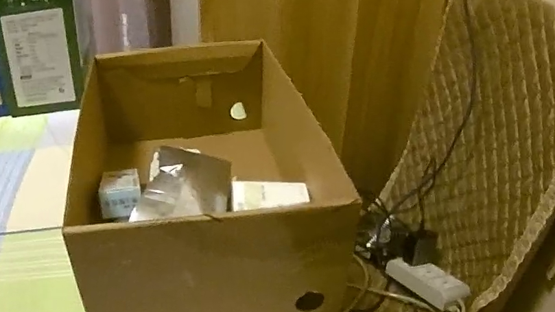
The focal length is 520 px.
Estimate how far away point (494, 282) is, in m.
0.726
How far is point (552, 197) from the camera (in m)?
0.600
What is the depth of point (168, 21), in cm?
163.0
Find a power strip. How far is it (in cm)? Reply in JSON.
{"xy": [426, 279], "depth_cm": 84.5}
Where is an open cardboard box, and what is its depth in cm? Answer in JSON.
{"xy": [210, 269], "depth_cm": 37.4}
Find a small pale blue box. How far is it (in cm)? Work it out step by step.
Position in the image: (121, 195)
Edge pixels: (99, 199), (141, 192)
Size in pixels = √((141 - 99)² + (199 - 192)²) = 43 px
Real size ≈ 3.9 cm
Depth = focal length × real size / size in pixels = 520 × 3.9 / 43 = 47.2 cm
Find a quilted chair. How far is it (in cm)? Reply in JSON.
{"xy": [518, 159], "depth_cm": 67.6}
